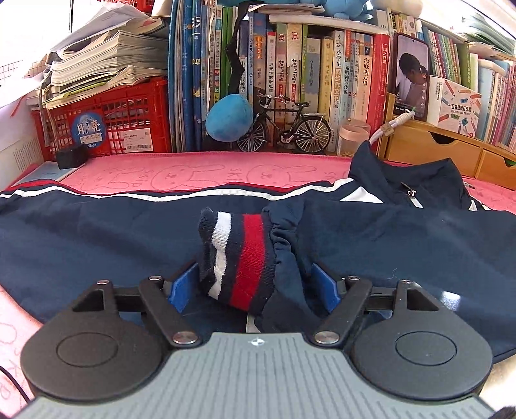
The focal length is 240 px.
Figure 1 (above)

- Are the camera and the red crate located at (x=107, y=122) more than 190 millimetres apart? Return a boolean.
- true
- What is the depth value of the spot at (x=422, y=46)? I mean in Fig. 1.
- 295 millimetres
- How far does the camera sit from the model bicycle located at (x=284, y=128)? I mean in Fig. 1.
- 394 millimetres
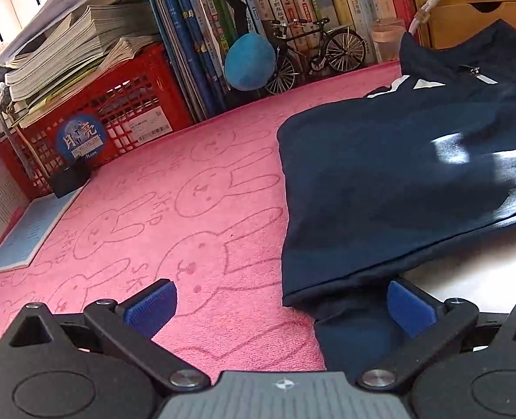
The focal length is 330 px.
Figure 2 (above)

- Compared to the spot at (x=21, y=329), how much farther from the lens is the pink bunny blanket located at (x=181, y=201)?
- 233 millimetres
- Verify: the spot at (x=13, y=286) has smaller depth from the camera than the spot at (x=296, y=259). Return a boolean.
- false
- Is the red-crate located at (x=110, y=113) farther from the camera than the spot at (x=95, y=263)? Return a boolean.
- true
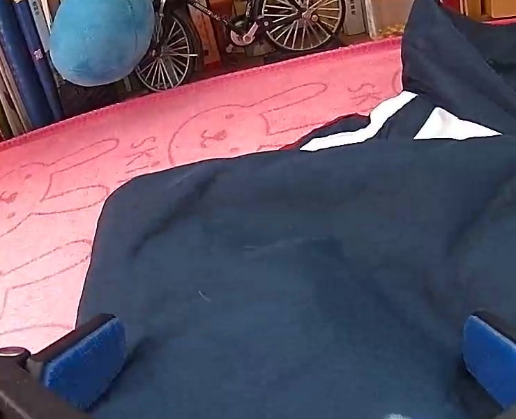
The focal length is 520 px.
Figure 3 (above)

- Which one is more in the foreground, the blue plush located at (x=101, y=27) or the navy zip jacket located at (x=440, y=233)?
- the navy zip jacket
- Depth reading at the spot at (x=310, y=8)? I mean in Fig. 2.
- 404 millimetres
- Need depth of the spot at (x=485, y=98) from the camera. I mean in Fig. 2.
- 222 millimetres
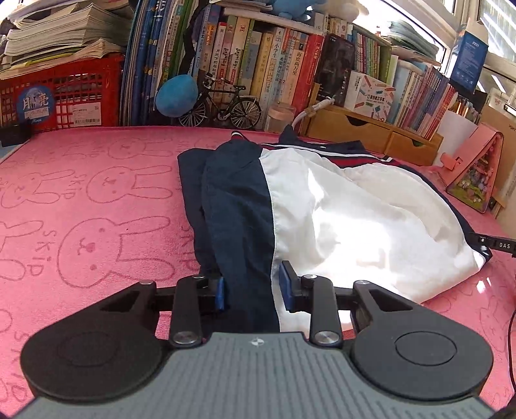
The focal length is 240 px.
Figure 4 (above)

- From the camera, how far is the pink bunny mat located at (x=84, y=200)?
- 202 millimetres
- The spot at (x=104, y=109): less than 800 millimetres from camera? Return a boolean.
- true
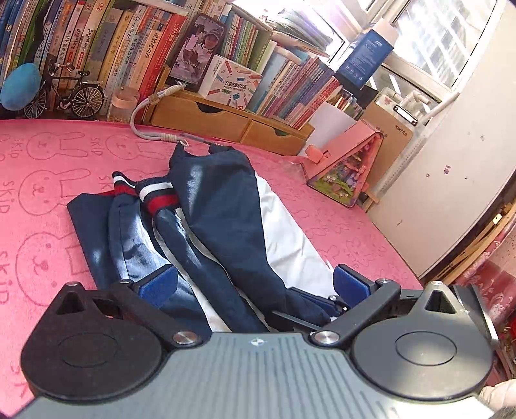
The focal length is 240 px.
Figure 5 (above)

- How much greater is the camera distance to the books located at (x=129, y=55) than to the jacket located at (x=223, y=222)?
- 80 millimetres
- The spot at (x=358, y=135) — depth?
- 601 millimetres
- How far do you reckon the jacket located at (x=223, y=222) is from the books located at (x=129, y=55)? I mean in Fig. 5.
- 361 millimetres
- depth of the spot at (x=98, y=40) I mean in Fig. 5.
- 272 millimetres
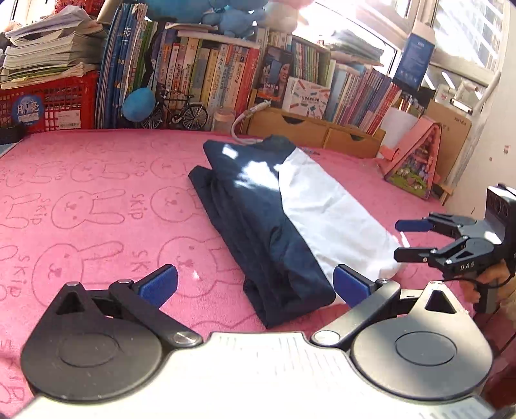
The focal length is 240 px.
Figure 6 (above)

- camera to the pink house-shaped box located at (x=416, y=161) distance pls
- 616 millimetres
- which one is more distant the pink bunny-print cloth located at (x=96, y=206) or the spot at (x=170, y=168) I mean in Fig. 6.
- the spot at (x=170, y=168)
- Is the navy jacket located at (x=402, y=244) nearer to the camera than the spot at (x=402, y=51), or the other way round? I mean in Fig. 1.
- the navy jacket located at (x=402, y=244)
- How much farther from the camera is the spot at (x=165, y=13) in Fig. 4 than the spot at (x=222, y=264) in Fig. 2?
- 56 millimetres
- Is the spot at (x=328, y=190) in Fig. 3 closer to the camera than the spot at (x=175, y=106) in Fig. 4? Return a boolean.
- true
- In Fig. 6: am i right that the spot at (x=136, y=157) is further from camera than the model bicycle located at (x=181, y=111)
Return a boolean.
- false
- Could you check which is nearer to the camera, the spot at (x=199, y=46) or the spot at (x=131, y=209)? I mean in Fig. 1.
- the spot at (x=131, y=209)
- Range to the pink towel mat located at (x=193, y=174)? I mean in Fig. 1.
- 334 millimetres
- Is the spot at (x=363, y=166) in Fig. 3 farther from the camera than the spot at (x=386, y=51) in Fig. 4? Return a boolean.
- false
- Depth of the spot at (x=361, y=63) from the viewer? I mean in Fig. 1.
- 330 millimetres
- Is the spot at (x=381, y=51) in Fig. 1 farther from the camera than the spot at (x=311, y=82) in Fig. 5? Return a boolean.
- false
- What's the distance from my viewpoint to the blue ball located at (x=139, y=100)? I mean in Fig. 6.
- 421 millimetres
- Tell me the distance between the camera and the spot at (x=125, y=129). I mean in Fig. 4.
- 351 millimetres
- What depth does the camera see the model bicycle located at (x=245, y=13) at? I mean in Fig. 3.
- 357 millimetres
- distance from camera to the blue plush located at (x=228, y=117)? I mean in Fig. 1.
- 333 millimetres
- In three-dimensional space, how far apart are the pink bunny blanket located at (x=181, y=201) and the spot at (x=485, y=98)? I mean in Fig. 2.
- 295 millimetres
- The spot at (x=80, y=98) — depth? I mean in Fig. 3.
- 357 millimetres
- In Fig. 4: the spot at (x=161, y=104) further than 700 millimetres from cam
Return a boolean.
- false
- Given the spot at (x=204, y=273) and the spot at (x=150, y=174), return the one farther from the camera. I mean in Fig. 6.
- the spot at (x=150, y=174)
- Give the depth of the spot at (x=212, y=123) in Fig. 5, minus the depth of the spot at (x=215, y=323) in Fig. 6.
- 322 millimetres
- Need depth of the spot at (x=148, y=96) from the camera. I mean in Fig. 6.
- 431 millimetres
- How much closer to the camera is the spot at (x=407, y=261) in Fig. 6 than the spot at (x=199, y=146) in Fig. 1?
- 152 millimetres
